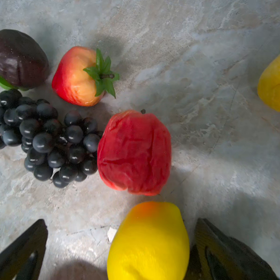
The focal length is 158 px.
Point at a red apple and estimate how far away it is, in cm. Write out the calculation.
Location: (133, 152)
Edge pixels: (97, 146), (171, 158)
Size in the image = sqrt((171 - 97)^2 + (158 - 146)^2) = 75 px
True size ≈ 6.2 cm
Depth = focal length * true size / size in the image = 158 * 6.2 / 75 = 13.1 cm
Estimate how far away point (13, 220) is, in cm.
20.9
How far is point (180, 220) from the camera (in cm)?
13.7
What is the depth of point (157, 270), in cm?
11.5
